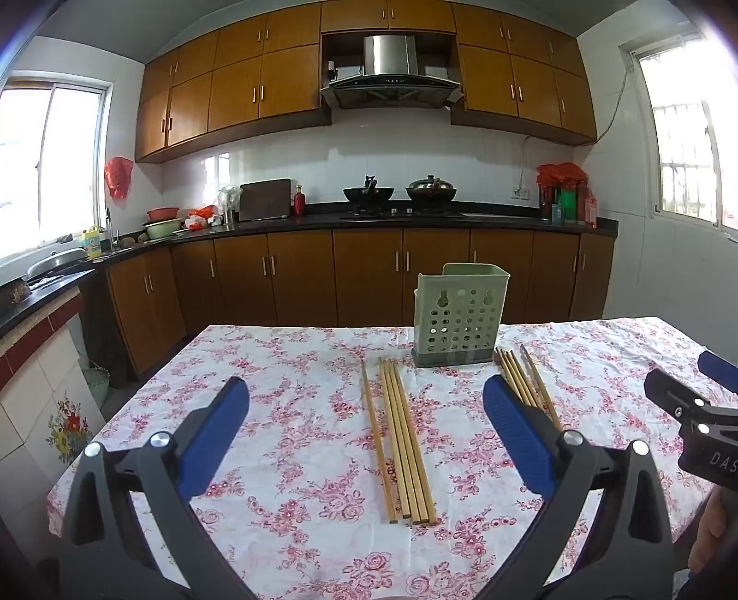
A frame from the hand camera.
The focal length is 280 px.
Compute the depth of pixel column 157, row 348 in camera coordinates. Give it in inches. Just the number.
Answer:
54.8
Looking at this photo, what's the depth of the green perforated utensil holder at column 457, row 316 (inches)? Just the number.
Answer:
14.9
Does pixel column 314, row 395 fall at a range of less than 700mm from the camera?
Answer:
Yes.
